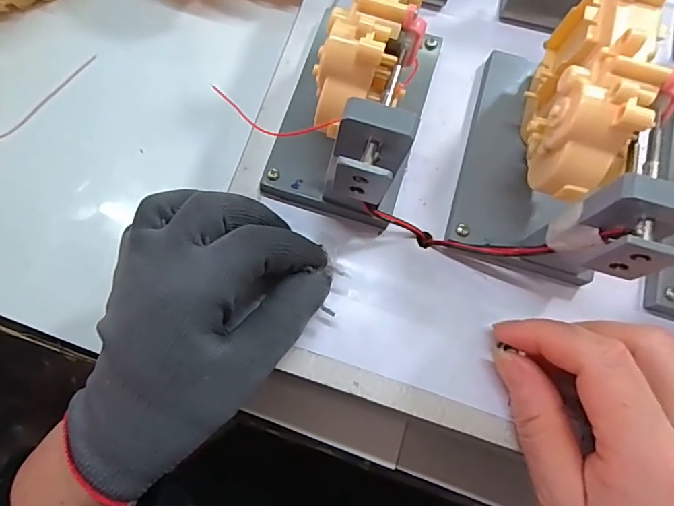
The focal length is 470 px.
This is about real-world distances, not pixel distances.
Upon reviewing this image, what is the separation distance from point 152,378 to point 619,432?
176mm

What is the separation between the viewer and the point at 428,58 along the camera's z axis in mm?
277

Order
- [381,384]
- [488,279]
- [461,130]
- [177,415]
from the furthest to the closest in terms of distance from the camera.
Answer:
1. [461,130]
2. [488,279]
3. [381,384]
4. [177,415]

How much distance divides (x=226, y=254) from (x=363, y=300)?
0.076 m

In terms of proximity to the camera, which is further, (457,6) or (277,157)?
(457,6)

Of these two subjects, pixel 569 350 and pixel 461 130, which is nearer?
pixel 569 350

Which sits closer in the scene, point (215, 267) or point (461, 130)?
point (215, 267)

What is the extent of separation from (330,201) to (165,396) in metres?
0.121

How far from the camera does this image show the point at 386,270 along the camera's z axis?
24.6 centimetres

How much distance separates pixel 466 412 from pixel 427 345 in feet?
0.110

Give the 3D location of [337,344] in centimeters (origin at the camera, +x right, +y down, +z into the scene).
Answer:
(-0.2, 4.4, 23.0)

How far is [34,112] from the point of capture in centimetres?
30.9

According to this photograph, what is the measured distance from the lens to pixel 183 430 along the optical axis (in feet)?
0.631

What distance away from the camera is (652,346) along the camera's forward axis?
0.205 metres

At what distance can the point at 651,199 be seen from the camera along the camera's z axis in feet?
0.577

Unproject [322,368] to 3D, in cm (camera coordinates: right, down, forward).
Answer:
(-0.9, 5.5, 22.5)

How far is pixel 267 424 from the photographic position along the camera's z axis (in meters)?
0.294

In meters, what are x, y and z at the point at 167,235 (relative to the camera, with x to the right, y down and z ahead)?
(-0.077, -0.008, 0.203)

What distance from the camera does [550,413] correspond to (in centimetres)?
21.3

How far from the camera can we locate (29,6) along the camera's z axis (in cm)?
34.0

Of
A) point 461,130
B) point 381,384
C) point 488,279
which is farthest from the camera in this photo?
point 461,130

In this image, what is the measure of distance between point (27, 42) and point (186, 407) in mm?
322

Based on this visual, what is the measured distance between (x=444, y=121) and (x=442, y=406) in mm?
152
